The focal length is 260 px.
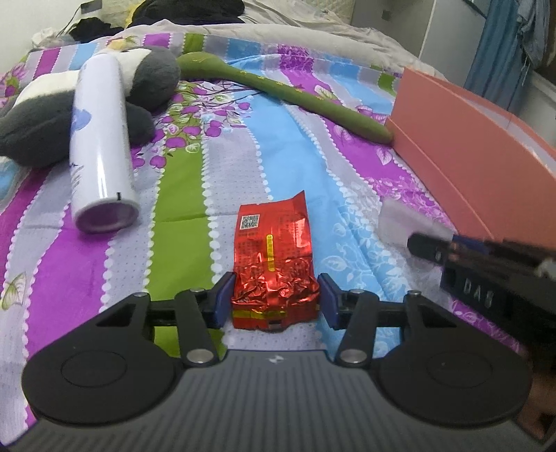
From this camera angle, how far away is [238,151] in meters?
0.262

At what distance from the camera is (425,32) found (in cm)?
132.5

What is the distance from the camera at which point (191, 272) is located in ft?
0.549

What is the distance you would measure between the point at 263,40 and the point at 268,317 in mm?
604

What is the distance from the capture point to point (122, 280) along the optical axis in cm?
15.2

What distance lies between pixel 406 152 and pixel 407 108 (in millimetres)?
62

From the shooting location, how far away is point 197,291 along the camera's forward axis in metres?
0.102

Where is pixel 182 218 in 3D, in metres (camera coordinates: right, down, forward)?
(-0.077, -0.001, 0.202)

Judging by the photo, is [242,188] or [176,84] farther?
[176,84]

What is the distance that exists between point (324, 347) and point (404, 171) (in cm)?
25.6

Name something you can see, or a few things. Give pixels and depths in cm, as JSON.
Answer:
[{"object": "long green plush snake", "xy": [288, 93], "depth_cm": 38.0}, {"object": "red foil packet", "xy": [274, 264], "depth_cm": 15.2}, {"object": "striped bedspread", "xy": [180, 187], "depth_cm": 22.7}, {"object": "white spray can", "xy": [101, 163], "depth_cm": 16.1}]

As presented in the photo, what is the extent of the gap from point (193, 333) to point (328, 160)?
25.6 centimetres

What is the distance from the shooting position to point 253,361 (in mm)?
57

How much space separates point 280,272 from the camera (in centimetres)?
14.8

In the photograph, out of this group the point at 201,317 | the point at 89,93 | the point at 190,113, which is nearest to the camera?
the point at 201,317

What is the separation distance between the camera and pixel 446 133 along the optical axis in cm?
23.7

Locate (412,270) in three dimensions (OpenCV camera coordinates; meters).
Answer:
(0.107, 0.041, 0.185)
